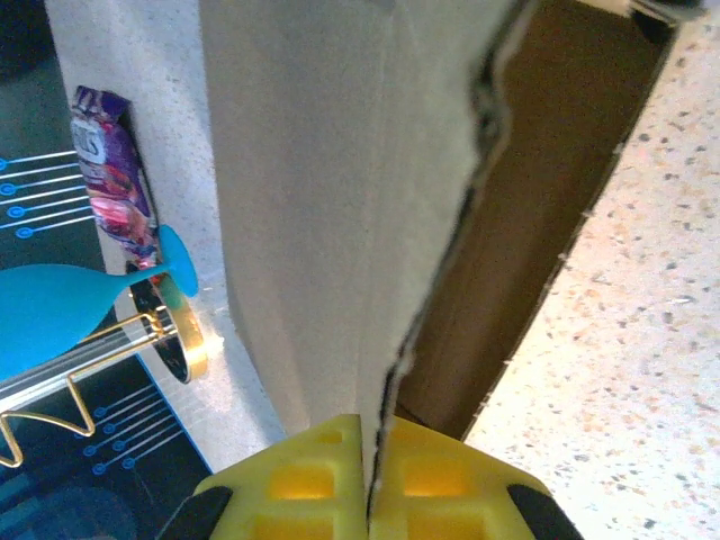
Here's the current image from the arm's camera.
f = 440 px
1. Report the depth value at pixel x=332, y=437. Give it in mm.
80 mm
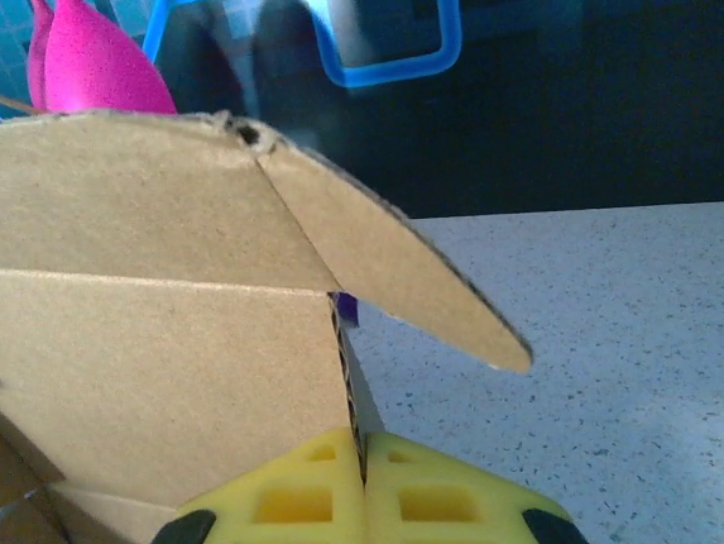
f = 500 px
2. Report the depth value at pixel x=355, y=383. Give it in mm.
90 mm
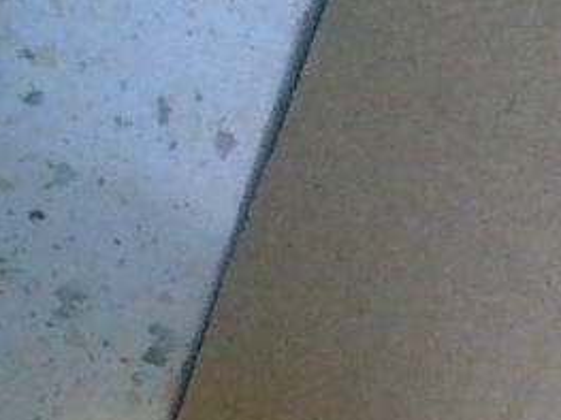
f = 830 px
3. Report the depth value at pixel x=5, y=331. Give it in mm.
73 mm
